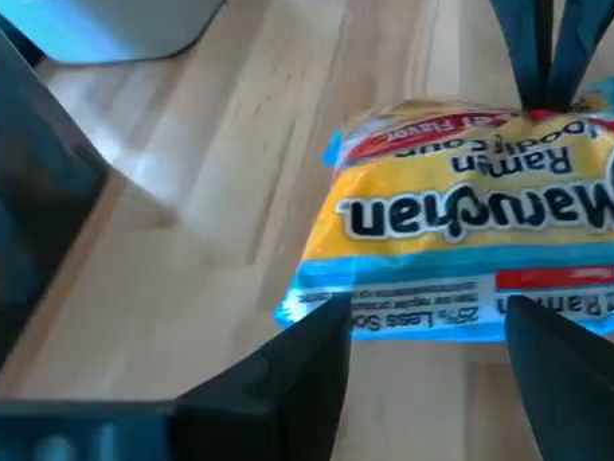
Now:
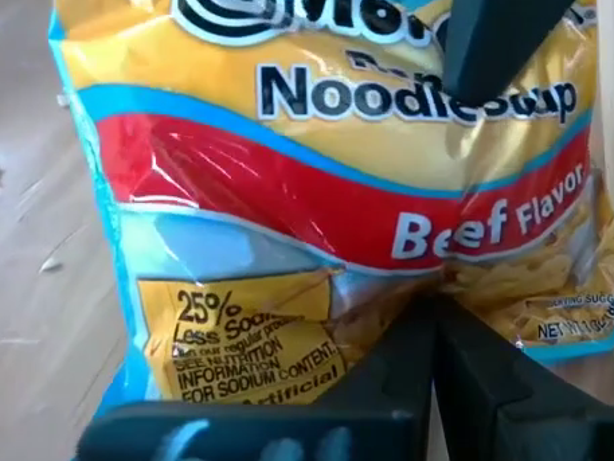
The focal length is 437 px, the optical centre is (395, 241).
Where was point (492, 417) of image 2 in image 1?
on the gripper
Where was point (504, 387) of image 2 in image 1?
on the gripper
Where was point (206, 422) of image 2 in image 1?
on the gripper
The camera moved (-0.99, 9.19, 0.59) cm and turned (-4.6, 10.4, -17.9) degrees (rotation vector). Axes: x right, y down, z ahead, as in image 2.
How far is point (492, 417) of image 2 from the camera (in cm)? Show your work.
In image 1: it moves with the camera, so can't triangulate
Depth ~ 6.1 cm
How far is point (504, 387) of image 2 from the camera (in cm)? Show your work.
In image 1: it moves with the camera, so can't triangulate
Depth ~ 6.3 cm
